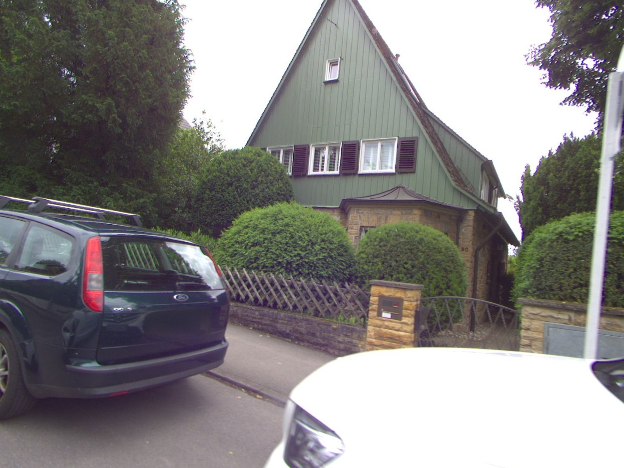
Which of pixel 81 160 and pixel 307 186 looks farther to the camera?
pixel 307 186

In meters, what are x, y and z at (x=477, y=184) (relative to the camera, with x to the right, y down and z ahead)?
(5.80, -1.67, 13.65)

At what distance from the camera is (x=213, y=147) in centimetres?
1452

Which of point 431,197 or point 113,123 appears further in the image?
point 431,197

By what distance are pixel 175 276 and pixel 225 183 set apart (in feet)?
24.0

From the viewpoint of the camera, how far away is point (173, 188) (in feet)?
46.4

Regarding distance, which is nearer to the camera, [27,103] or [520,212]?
[27,103]

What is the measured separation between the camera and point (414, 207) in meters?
9.89

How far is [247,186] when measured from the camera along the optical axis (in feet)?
35.9

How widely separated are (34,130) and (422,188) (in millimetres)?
11856

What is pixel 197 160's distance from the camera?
13879 millimetres

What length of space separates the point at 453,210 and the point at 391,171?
7.61 feet

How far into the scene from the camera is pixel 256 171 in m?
11.2

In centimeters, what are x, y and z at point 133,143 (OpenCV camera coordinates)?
(-495, -241, 1065)

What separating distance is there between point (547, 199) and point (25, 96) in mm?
15855

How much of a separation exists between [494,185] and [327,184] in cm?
830

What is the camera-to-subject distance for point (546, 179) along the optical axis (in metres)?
13.7

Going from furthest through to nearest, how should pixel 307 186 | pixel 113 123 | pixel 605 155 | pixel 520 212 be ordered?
pixel 520 212 → pixel 307 186 → pixel 113 123 → pixel 605 155

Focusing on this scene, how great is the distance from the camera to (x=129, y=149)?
37.8 feet

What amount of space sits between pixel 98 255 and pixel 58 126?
1024 cm

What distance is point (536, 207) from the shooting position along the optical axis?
13.4m

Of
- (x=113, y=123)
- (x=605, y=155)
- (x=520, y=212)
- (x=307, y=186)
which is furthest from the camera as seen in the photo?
(x=520, y=212)

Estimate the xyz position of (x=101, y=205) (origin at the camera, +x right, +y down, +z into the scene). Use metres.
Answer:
(-5.79, -0.76, 10.53)
